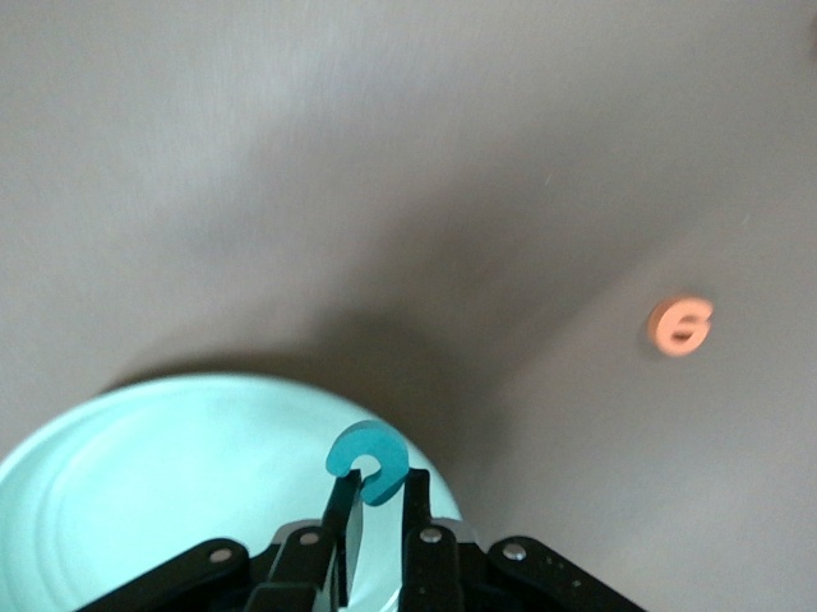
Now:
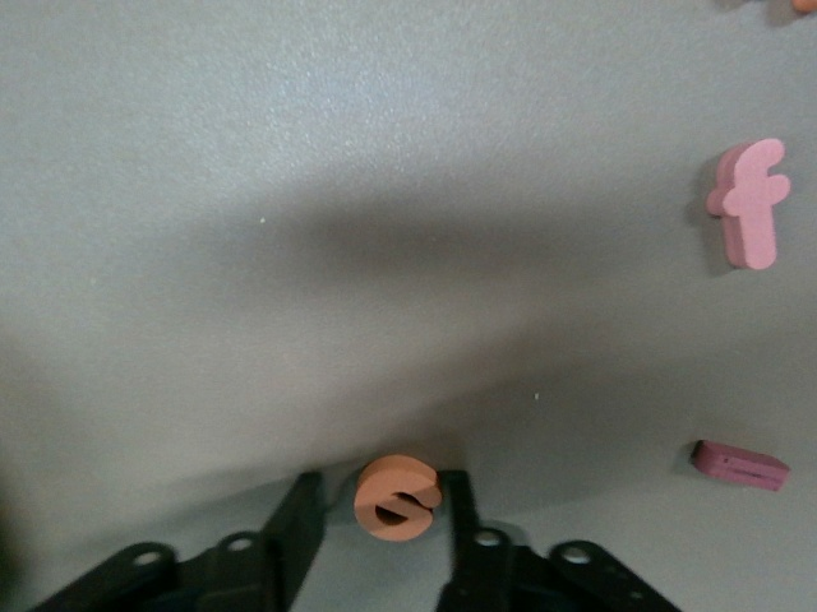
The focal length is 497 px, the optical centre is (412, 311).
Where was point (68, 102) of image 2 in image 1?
[413, 157]
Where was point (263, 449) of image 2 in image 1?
[584, 330]
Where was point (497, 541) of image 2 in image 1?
on the gripper
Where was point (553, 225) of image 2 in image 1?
[726, 103]
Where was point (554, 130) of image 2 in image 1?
[710, 41]
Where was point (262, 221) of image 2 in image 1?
[547, 180]
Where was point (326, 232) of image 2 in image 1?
[588, 170]
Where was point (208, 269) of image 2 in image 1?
[523, 226]
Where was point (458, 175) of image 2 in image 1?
[659, 97]
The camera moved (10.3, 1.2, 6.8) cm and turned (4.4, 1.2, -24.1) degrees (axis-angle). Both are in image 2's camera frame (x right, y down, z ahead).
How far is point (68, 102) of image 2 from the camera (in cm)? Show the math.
Match in image 1: (413, 157)
Lens distortion: small
Corrected for the turn = (413, 157) rotated by (-4.4, -1.2, 24.1) degrees = (457, 208)
Disparity in x = 457 - 68 = 389 px
Pixels from centre = 457 - 412 = 45 px
Depth = (focal length * move right - pixels from centre * move ahead) / disparity = (497 * 10.3 - 45 * 6.8) / 389 = (5119.1 - 306) / 389 = 4813.1 / 389 = 12.4 cm
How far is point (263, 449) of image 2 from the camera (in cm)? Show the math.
Match in image 1: (584, 330)
Lens distortion: small
Corrected for the turn = (584, 330) rotated by (-4.4, -1.2, 24.1) degrees = (544, 434)
Disparity in x = 544 - 263 = 281 px
Pixels from centre = 544 - 412 = 132 px
Depth = (focal length * move right - pixels from centre * move ahead) / disparity = (497 * 10.3 - 132 * 6.8) / 281 = (5119.1 - 897.6) / 281 = 4221.5 / 281 = 15.0 cm
